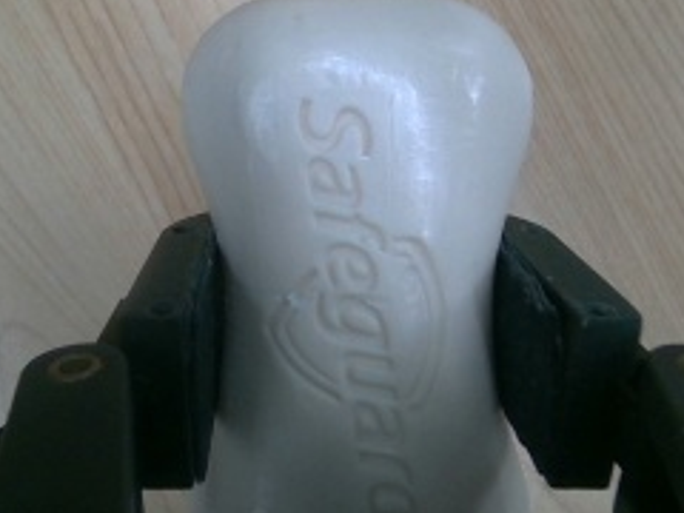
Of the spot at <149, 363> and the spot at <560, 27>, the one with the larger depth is the spot at <560, 27>.
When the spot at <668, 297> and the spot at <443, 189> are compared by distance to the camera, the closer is the spot at <443, 189>.
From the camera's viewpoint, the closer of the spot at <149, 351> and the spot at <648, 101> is the spot at <149, 351>.
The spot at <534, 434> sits 0.076 m from the camera.
